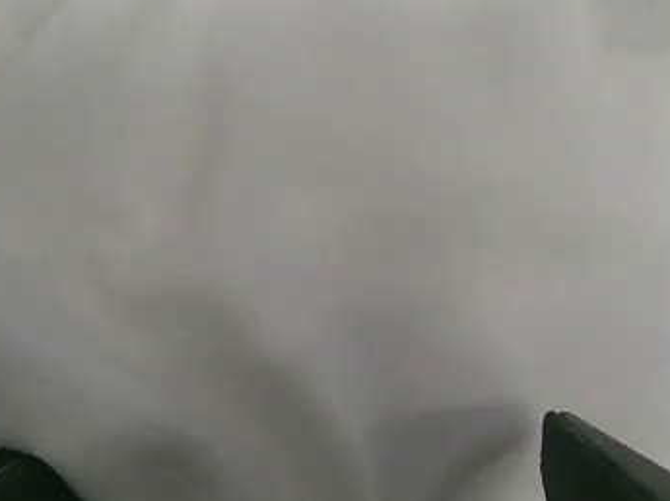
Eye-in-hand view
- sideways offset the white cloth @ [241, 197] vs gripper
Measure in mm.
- 16 millimetres left
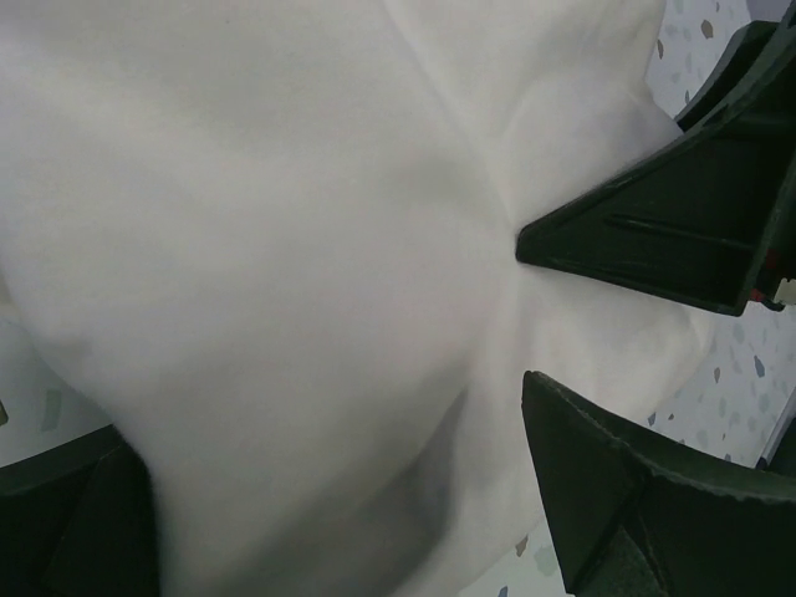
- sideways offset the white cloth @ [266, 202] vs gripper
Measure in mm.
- 29 millimetres left
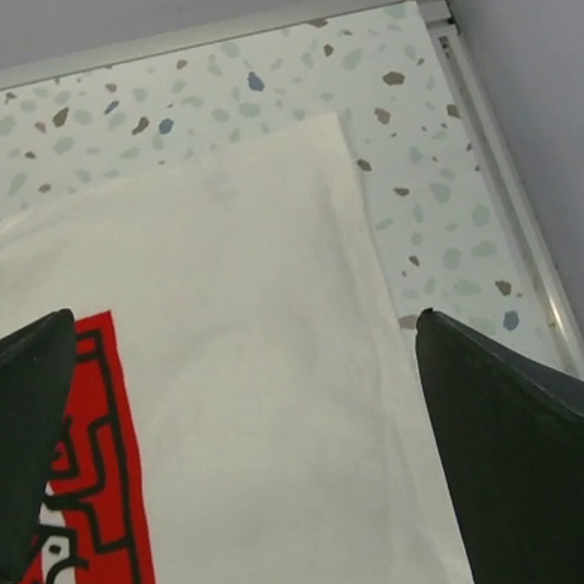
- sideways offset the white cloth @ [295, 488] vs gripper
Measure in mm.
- 35 millimetres right
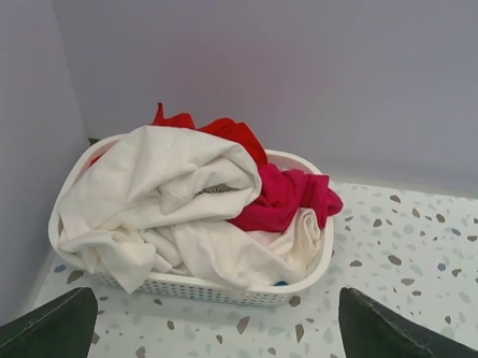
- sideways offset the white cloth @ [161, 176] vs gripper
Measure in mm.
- 75 millimetres left
